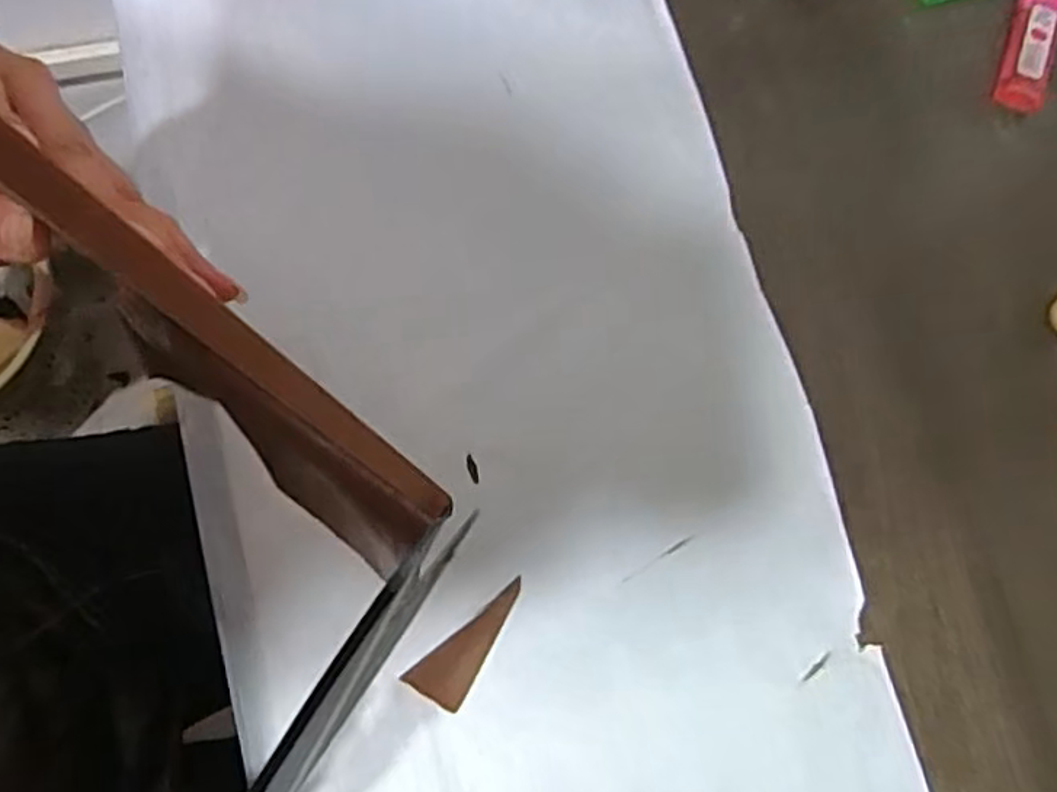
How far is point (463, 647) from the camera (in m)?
0.35
